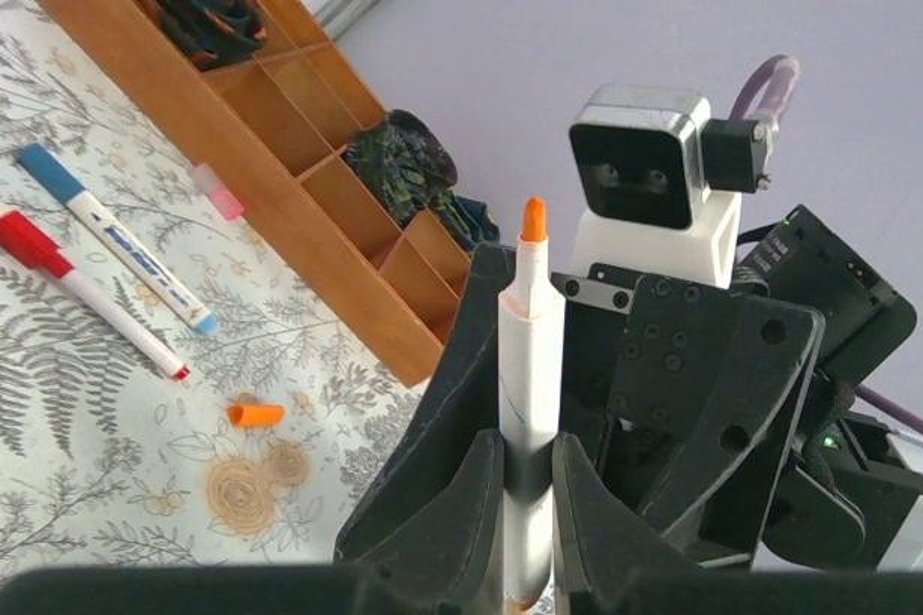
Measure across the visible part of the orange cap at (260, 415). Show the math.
Real size ~ 3.2 cm
Endpoints: (228, 415), (284, 415)
Size in pixels = 284 - 228 = 56 px
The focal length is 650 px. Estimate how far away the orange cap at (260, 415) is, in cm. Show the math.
Depth = focal length * real size / size in pixels = 650 * 3.2 / 56 = 37.1 cm
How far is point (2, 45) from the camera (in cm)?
35.1
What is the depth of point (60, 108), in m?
0.36
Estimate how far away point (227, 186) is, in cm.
44.4
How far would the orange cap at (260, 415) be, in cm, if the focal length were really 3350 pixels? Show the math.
Depth = focal length * real size / size in pixels = 3350 * 3.2 / 56 = 191.4 cm
